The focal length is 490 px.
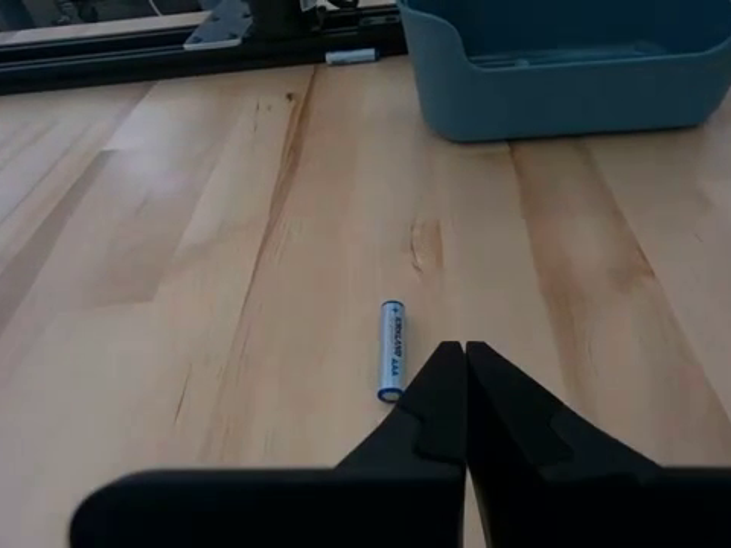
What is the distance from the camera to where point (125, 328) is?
9.16 inches

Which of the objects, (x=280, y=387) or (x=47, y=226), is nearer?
(x=280, y=387)

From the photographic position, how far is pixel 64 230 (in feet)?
0.978

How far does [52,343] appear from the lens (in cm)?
23.4

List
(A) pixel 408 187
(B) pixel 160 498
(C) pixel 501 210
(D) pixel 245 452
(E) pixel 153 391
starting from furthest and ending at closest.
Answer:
1. (A) pixel 408 187
2. (C) pixel 501 210
3. (E) pixel 153 391
4. (D) pixel 245 452
5. (B) pixel 160 498

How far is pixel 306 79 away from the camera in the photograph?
40.5cm

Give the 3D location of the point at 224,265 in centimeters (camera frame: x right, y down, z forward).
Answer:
(-6.9, -0.4, 25.4)

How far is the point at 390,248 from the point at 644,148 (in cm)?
16.4

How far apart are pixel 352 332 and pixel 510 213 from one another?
10.5 centimetres

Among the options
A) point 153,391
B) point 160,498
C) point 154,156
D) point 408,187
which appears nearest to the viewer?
point 160,498

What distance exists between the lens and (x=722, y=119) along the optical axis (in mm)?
281

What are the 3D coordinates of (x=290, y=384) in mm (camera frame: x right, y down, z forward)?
(-29, 43, 196)

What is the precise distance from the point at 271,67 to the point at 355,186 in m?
0.206

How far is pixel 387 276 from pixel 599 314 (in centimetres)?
9.4

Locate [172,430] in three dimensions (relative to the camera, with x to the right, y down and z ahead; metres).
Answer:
(-0.071, 0.058, 0.190)

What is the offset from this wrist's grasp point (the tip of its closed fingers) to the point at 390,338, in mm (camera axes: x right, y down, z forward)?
(-11, 5, 85)

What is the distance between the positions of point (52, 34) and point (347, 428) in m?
0.579

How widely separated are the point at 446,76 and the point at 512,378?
0.225m

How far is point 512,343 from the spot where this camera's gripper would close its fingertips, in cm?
9.2

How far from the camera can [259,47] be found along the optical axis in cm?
42.1

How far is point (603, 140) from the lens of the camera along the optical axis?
0.284 metres

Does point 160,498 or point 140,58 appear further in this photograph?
point 140,58

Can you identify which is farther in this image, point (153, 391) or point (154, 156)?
point (154, 156)

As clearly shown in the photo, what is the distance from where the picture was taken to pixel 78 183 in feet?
1.101

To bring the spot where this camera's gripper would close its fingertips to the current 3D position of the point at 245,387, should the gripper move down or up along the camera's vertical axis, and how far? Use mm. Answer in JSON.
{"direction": "down", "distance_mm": 24}

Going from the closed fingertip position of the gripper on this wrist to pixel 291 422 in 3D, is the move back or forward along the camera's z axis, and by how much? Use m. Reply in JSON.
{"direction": "forward", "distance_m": 0.076}

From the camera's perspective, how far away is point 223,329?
22.3 cm
